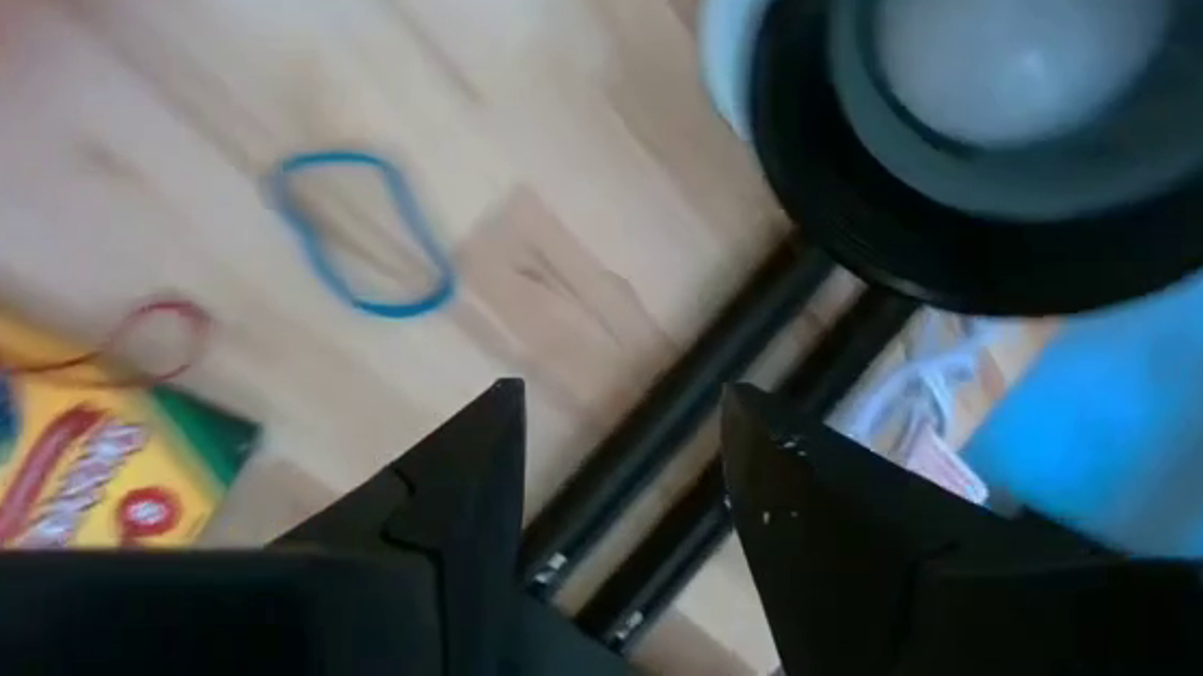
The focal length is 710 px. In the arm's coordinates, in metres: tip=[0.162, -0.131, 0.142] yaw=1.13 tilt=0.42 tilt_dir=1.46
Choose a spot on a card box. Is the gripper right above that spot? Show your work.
Card box: at (20, 441)
Going straight down, the gripper lands at: (417, 248)
Offset right in the picture ~ -0.122 m
Offset up in the picture ~ -0.048 m
Picture right, in the arm's axes = (cos(yaw), sin(yaw)) = (cos(1.13), sin(1.13)) = (0.427, 0.904)
Picture up, in the arm's axes = (-sin(yaw), cos(yaw)) = (-0.904, 0.427)
Move = offset right * picture right + offset up * picture up = -0.122 * (0.427, 0.904) + (-0.048) * (-0.904, 0.427) = (-0.009, -0.131) m
Goal = tip + move = (0.162, -0.131) + (-0.009, -0.131) = (0.153, -0.262) m
Length of the move = sqrt((-0.009)**2 + (-0.131)**2) = 0.131 m
Lined up (within 0.02 m)? 0.131 >= 0.02, so no
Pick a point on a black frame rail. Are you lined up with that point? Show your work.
Black frame rail: at (677, 404)
Going straight down, the gripper lands at: (417, 248)
Offset right in the picture ~ 0.104 m
Offset up in the picture ~ -0.071 m
Picture right, in the arm's axes = (cos(yaw), sin(yaw)) = (cos(1.13), sin(1.13)) = (0.427, 0.904)
Picture up, in the arm's axes = (-sin(yaw), cos(yaw)) = (-0.904, 0.427)
Move = offset right * picture right + offset up * picture up = 0.104 * (0.427, 0.904) + (-0.071) * (-0.904, 0.427) = (0.109, 0.064) m
Goal = tip + move = (0.162, -0.131) + (0.109, 0.064) = (0.271, -0.067) m
Length of the move = sqrt(0.109**2 + 0.064**2) = 0.126 m
Lined up (within 0.02 m)? 0.126 >= 0.02, so no
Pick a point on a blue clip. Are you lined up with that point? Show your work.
Blue clip: at (361, 232)
Going straight down, the gripper lands at: (417, 248)
Offset right in the picture ~ -0.019 m
Offset up in the picture ~ 0.008 m
Picture right, in the arm's axes = (cos(yaw), sin(yaw)) = (cos(1.13), sin(1.13)) = (0.427, 0.904)
Picture up, in the arm's axes = (-sin(yaw), cos(yaw)) = (-0.904, 0.427)
Move = offset right * picture right + offset up * picture up = -0.019 * (0.427, 0.904) + 0.008 * (-0.904, 0.427) = (-0.015, -0.014) m
Goal = tip + move = (0.162, -0.131) + (-0.015, -0.014) = (0.147, -0.145) m
Length of the move = sqrt((-0.015)**2 + (-0.014)**2) = 0.021 m
Lined up (within 0.02 m)? 0.021 >= 0.02, so no
